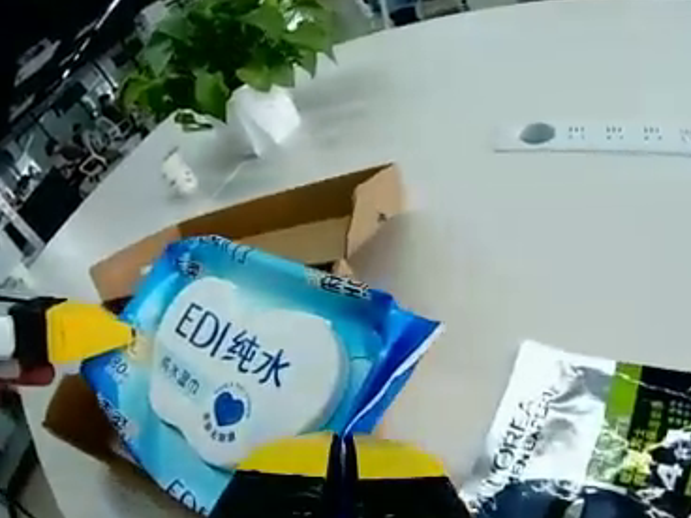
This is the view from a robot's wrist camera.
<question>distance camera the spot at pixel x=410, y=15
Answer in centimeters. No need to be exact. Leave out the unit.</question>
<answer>333</answer>
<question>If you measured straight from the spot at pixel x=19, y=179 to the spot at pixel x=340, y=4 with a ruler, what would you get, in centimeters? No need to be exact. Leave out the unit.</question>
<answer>491</answer>
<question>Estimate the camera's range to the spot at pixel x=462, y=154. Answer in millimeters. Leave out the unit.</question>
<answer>414</answer>
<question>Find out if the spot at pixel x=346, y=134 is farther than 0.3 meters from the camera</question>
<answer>yes</answer>
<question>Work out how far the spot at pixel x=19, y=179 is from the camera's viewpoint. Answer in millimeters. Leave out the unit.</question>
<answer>3922</answer>
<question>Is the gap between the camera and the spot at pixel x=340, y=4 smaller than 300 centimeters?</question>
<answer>no</answer>
